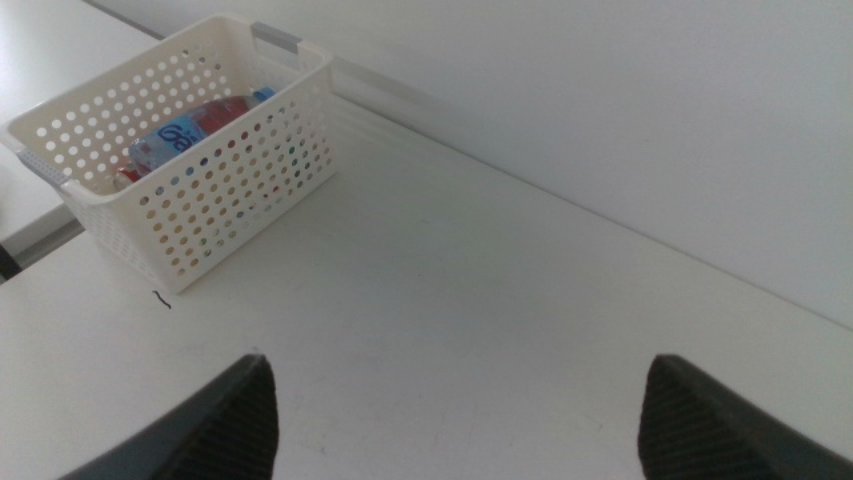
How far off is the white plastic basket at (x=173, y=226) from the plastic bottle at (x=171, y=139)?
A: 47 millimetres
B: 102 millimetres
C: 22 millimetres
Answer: B: 102 millimetres
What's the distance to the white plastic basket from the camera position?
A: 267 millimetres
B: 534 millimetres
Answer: B: 534 millimetres
